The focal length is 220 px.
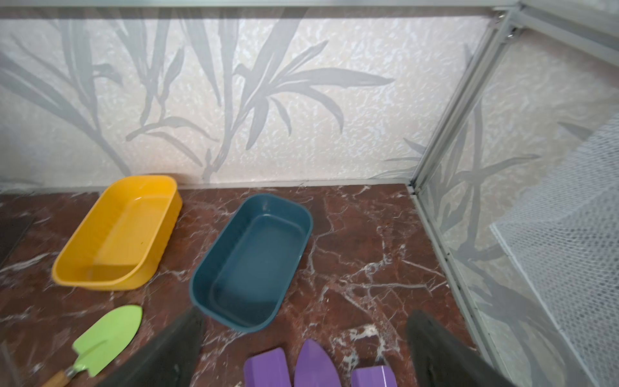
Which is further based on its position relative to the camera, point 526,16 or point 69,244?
point 69,244

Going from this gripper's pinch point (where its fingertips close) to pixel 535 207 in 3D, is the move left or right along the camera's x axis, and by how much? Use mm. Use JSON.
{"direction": "right", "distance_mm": 270}

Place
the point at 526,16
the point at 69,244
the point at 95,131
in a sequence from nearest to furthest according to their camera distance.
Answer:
the point at 526,16
the point at 69,244
the point at 95,131

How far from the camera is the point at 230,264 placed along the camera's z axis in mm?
458

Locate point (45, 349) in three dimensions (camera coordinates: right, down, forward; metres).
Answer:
(-0.440, 0.246, 0.370)

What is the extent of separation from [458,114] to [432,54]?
0.138 metres

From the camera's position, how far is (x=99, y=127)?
0.495m

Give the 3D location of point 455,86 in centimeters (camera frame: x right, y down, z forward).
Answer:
(32.7, -21.5, 46.5)

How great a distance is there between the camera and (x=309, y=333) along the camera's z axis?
388 mm

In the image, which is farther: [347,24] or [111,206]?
[111,206]

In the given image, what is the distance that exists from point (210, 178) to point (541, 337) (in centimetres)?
74.0

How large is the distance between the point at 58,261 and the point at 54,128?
11.58 inches

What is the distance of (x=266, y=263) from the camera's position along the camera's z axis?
461 mm

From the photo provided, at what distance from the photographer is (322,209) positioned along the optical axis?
0.550 metres

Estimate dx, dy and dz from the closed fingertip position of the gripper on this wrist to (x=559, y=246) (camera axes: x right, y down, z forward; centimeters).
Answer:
(26.6, -0.1, 13.0)

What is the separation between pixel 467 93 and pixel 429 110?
0.074 metres

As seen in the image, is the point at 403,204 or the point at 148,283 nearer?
the point at 148,283

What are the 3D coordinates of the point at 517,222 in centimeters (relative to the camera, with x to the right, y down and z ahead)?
(25.9, 3.2, 26.1)

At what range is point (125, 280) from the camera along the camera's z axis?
380mm

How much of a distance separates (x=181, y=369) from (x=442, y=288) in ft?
1.620

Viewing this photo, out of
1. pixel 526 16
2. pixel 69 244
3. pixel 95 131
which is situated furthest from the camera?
pixel 95 131

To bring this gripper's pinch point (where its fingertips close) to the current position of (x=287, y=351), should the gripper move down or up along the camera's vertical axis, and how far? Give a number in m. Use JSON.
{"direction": "down", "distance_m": 0.199}

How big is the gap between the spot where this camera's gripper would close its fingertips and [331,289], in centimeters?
36.6

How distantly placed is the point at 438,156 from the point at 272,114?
430mm

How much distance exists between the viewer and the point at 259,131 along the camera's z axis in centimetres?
52.1

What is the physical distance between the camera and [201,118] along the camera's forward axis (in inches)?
19.35

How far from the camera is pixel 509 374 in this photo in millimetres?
389
